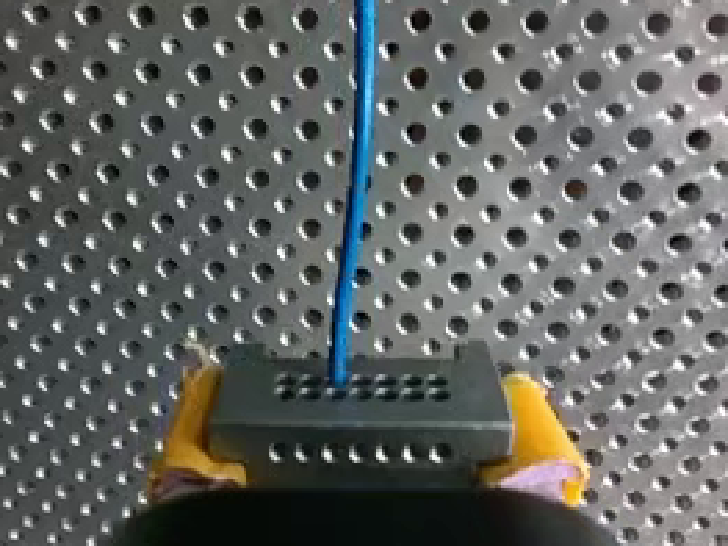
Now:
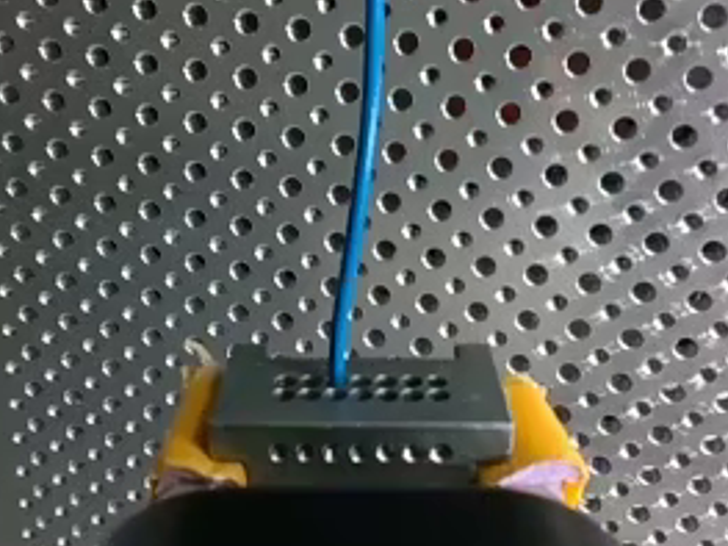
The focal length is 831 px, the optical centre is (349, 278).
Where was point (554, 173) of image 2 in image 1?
[519, 186]
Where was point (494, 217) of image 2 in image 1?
[465, 234]
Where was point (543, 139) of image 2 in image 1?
[505, 155]
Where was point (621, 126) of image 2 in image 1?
[578, 135]
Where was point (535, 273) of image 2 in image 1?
[510, 283]
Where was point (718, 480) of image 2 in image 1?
[707, 457]
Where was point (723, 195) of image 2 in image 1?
[683, 190]
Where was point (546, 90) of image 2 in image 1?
[501, 107]
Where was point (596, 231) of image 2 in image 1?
[565, 236]
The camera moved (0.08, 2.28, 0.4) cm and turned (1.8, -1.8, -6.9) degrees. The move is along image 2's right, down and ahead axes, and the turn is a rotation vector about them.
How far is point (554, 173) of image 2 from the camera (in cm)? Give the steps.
Same point in image 1: (519, 186)
Lens distortion: small
Corrected for the turn = (519, 186) rotated by (-1.8, 1.8, 6.9) degrees = (554, 234)
Shift in y = 234 - 173 = 61 px
Pixels from centre = 234 - 278 = -44 px
Depth = (focal length × move down - pixels from centre × move ahead) / shift = (831 × 2.28 - (-44) × 0.4) / 61 = (1894.68 - (-17.6)) / 61 = 1912.28 / 61 = 31.3 cm
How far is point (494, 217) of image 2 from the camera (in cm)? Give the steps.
Same point in image 1: (465, 234)
Lens distortion: small
Corrected for the turn = (465, 234) rotated by (-1.8, 1.8, 6.9) degrees = (494, 276)
Shift in y = 276 - 217 = 59 px
Pixels from centre = 276 - 278 = -2 px
Depth = (focal length × move down - pixels from centre × move ahead) / shift = (831 × 2.28 - (-2) × 0.4) / 59 = (1894.68 - (-0.8)) / 59 = 1895.48 / 59 = 32.1 cm
